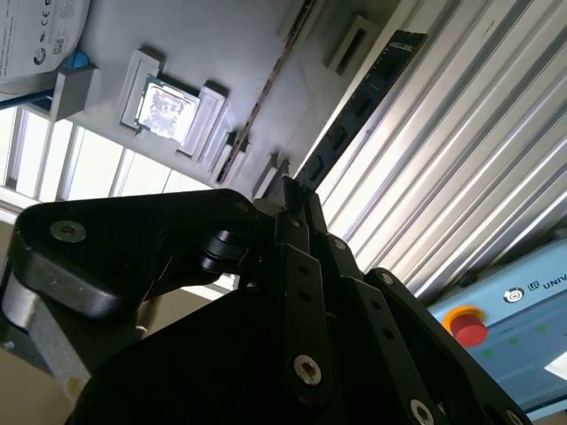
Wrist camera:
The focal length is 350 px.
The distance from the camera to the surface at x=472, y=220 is 12.1 inches.
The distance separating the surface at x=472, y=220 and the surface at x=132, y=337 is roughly 12.2 inches.
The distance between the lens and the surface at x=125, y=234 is 3.1 inches.
